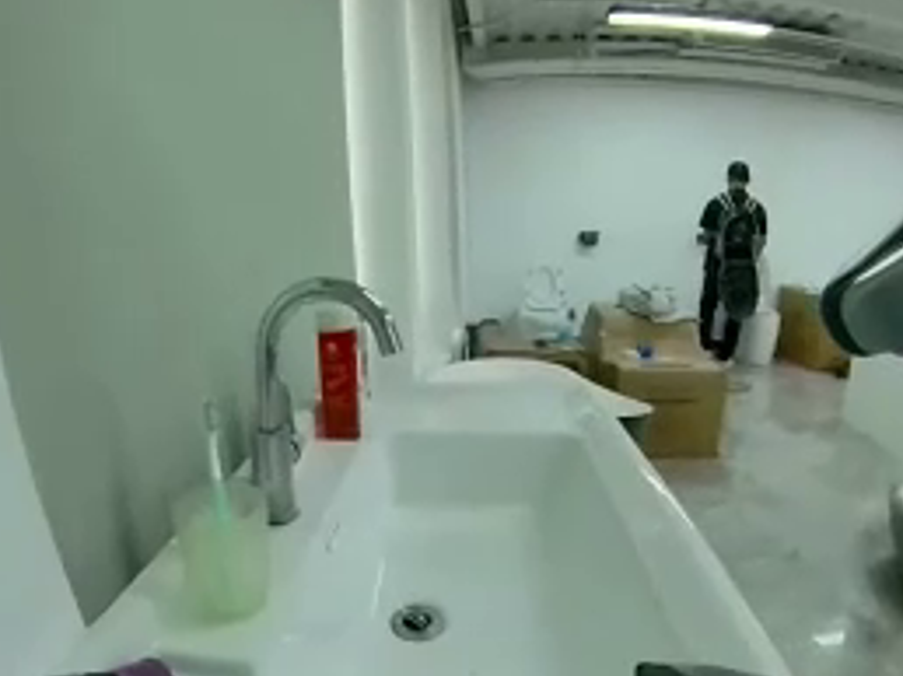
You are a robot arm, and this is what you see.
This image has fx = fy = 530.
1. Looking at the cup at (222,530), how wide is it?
71 mm.
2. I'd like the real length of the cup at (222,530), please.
114 mm.
